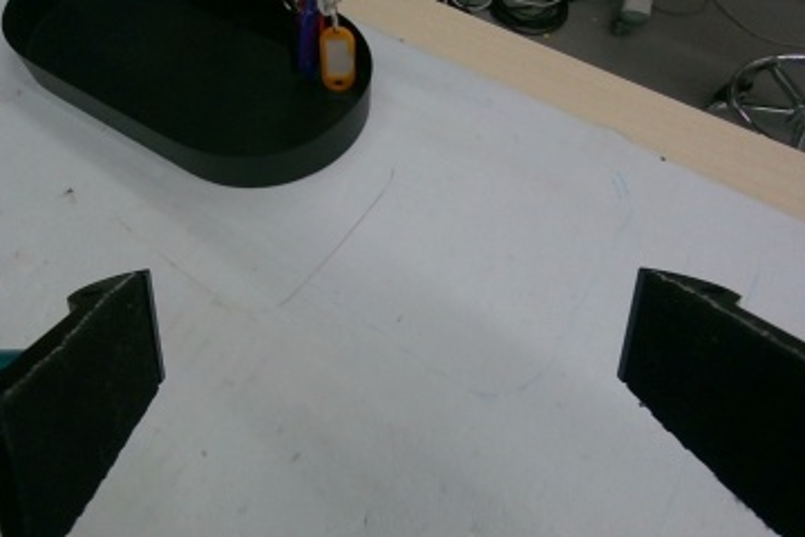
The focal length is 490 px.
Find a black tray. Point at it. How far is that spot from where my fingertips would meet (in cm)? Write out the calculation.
Where the fingertips would meet: pixel (375, 296), depth ≈ 11.2 cm
Black tray: pixel (175, 68), depth ≈ 36.4 cm
Ahead = object depth − fingertip depth = 36.4 − 11.2 = 25.2 cm
Right of the fingertips ≈ -13.1 cm
Down from the fingertips ≈ -15.7 cm
Distance = √(ahead² + right² + down²) = √(25.2² + (-13.1)² + (-15.7)²) = 32.5 cm
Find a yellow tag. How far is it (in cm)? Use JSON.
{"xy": [338, 70], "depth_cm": 33.1}
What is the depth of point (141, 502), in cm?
22.6
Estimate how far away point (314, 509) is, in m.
0.222
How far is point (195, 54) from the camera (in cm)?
37.1
